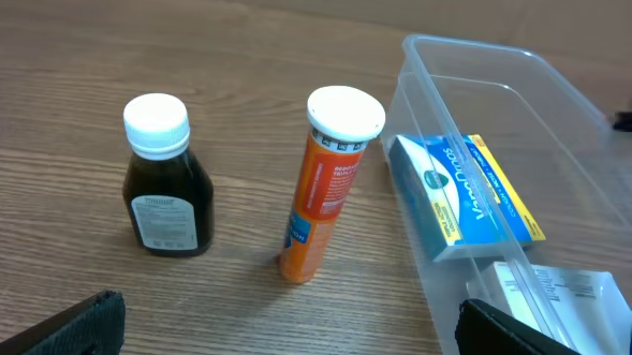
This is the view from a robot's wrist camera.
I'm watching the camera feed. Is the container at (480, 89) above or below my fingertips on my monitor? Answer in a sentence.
The container at (480, 89) appears above the fingertips in the shot.
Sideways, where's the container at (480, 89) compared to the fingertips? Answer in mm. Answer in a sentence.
The lateral move that lines the hand up with the container at (480, 89) is 188 mm right.
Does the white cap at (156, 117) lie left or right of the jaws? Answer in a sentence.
Horizontally, the white cap at (156, 117) is offset from the gripper to the left.
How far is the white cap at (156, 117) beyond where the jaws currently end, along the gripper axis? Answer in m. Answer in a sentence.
Along the tool axis, the white cap at (156, 117) sits beyond the tool tip by 0.092 m.
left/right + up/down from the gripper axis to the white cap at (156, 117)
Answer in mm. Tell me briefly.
The gripper should go 63 mm left and 30 mm up.
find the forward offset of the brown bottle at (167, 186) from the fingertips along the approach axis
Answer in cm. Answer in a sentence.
For the fingertips to be even with the brown bottle at (167, 186), the arm must advance 9.7 cm.
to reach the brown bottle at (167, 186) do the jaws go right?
no
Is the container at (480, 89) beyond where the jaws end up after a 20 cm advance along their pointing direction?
yes
